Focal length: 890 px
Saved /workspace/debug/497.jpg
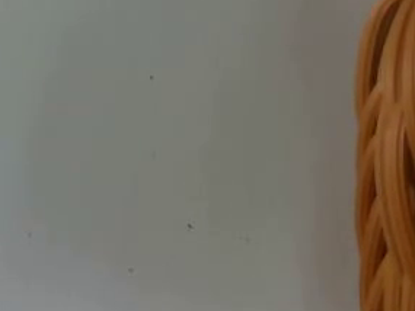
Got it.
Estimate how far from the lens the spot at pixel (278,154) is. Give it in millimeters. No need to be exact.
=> about 254mm
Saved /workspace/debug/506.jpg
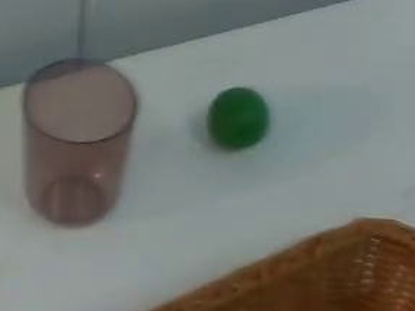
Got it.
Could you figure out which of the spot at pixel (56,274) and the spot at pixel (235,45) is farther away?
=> the spot at pixel (235,45)
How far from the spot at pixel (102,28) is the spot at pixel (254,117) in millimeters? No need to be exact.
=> about 166mm
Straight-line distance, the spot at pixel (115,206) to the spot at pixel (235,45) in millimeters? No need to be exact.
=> about 199mm
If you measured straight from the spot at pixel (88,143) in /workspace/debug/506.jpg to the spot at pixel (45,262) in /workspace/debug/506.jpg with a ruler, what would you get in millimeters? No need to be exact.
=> about 99mm
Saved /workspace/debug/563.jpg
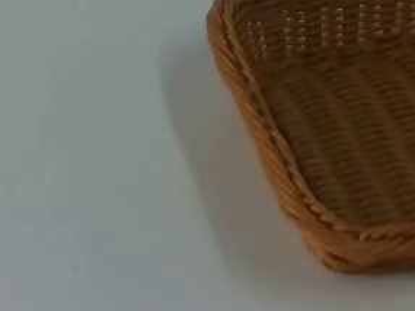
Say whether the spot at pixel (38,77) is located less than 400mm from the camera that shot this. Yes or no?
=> no
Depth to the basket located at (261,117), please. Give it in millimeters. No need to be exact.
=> about 469mm
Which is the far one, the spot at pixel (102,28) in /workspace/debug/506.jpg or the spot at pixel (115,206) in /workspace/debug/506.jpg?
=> the spot at pixel (102,28) in /workspace/debug/506.jpg
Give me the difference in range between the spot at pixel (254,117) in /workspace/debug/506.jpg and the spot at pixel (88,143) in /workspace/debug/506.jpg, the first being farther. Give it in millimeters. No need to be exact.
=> about 120mm
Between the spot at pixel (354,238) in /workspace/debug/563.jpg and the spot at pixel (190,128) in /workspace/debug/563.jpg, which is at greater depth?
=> the spot at pixel (190,128) in /workspace/debug/563.jpg
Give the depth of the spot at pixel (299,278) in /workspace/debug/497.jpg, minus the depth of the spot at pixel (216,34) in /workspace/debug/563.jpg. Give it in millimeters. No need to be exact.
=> -252mm
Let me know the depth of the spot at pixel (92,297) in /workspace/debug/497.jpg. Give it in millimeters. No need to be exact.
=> about 233mm
